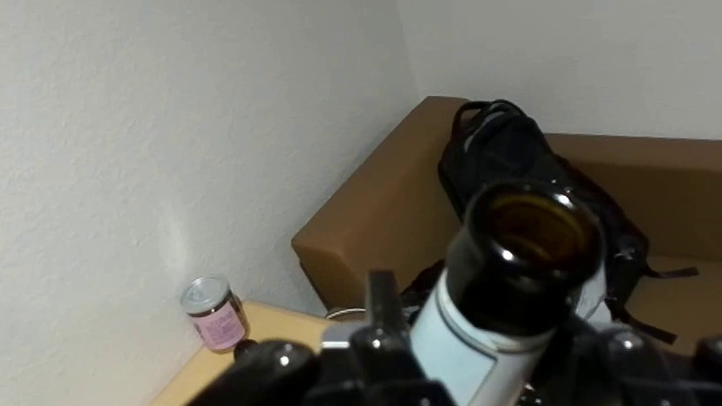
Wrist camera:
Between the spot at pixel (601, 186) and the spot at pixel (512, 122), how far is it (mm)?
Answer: 261 mm.
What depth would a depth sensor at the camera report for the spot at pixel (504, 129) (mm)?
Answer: 1320 mm.
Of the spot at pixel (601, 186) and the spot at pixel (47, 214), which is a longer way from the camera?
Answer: The spot at pixel (601, 186).
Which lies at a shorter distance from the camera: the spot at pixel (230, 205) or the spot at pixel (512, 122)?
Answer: The spot at pixel (230, 205).
